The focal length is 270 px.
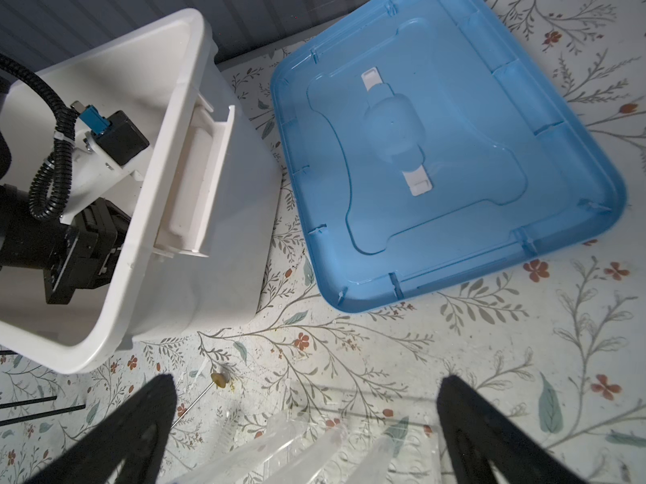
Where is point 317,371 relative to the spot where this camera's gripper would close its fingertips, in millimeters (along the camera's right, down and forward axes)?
(1, 67, 167)

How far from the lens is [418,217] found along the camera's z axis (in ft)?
0.857

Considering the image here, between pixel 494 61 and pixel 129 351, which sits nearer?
pixel 494 61

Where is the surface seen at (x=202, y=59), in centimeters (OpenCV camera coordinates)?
(-8.0, -11.3, 17.2)

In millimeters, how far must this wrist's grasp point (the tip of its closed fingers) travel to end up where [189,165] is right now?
139

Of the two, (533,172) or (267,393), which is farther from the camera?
(267,393)

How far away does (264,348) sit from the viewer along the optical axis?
0.940 feet

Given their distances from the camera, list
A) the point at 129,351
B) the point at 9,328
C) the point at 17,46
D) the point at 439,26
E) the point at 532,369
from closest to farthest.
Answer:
the point at 9,328 → the point at 532,369 → the point at 439,26 → the point at 129,351 → the point at 17,46

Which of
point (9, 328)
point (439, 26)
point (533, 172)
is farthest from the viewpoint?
point (439, 26)

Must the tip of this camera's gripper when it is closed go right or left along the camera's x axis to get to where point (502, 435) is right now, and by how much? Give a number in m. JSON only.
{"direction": "right", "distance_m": 0.052}

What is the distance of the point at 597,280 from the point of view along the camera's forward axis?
0.692 ft

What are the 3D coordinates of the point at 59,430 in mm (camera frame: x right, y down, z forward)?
(-364, 243, 357)

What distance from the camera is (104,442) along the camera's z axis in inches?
2.39

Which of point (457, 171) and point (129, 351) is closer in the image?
point (457, 171)

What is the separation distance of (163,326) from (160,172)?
0.093 m

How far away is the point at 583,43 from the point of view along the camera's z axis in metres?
0.256

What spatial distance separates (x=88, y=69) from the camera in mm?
241

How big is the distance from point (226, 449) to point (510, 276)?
0.303 m

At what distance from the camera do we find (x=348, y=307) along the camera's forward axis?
261 mm

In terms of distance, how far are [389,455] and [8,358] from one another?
0.634m

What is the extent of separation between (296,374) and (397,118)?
0.878ft

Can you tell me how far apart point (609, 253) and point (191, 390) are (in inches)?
15.73

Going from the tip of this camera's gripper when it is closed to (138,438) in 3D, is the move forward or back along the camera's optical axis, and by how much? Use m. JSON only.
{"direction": "back", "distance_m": 0.025}

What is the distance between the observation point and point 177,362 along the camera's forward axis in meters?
0.320

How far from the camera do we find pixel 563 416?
199 millimetres

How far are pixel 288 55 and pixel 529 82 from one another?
278 millimetres

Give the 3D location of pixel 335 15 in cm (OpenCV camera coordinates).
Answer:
(1.8, -31.8, 40.1)
